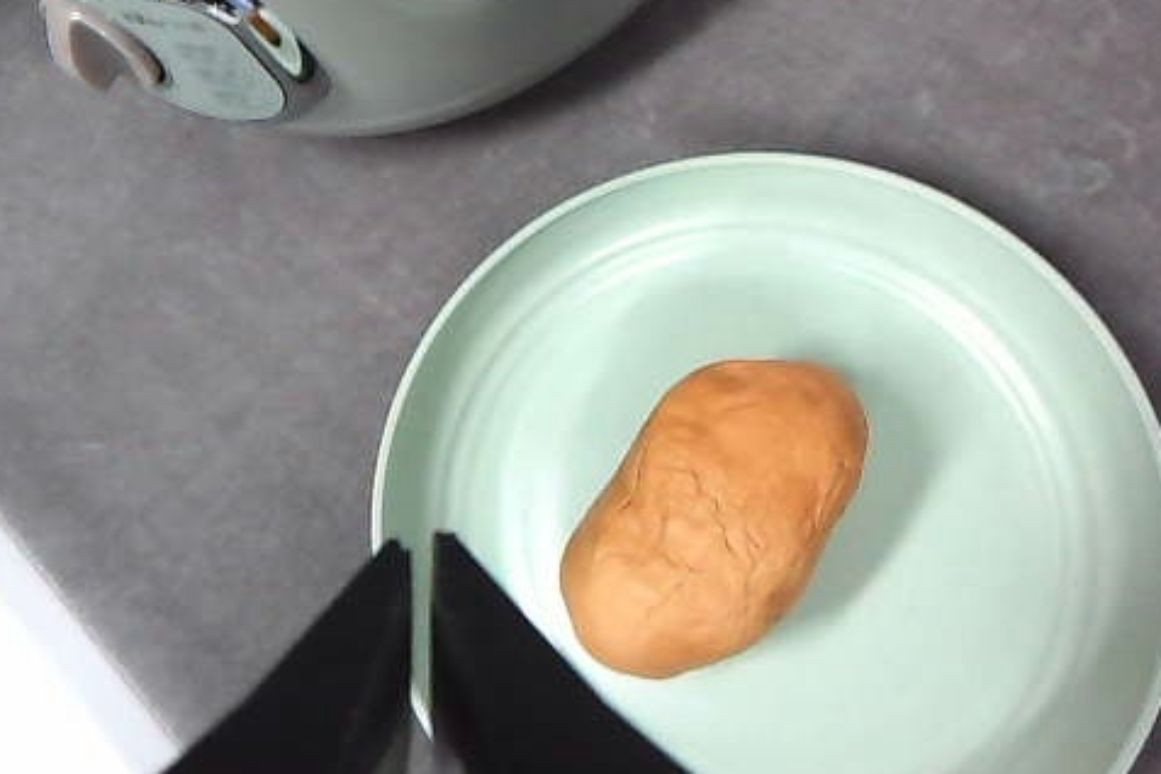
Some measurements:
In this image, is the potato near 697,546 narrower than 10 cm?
yes

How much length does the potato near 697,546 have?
About 8.8 cm.

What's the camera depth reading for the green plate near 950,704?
I'd estimate 27.7 cm.

